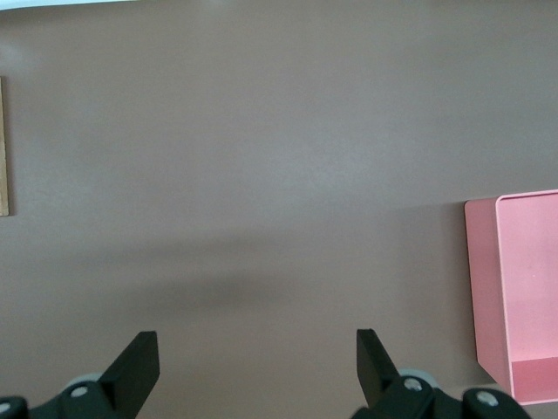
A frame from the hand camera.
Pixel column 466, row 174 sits 59.6 cm from the camera.
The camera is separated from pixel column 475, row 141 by 59.4 cm.
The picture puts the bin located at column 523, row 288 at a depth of 59.8 cm.
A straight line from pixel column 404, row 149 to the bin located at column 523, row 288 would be 32.9 cm long.
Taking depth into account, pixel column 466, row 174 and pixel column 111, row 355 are 70.6 cm apart.
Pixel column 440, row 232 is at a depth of 59.8 cm.
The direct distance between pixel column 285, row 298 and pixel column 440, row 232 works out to 30.0 cm.
